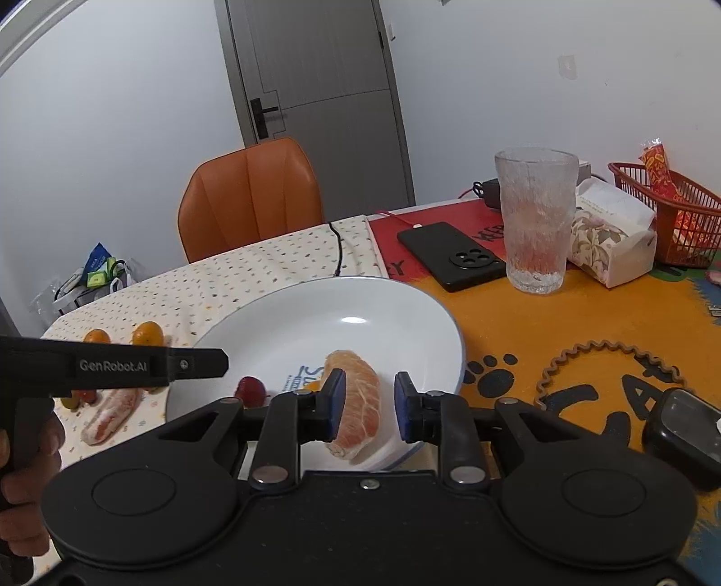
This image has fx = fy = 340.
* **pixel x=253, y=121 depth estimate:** 159cm
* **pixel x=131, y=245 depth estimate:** 174cm
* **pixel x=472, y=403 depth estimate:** 21cm
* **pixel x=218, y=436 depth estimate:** 7cm
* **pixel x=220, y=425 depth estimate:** 7cm
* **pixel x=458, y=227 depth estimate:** 47cm
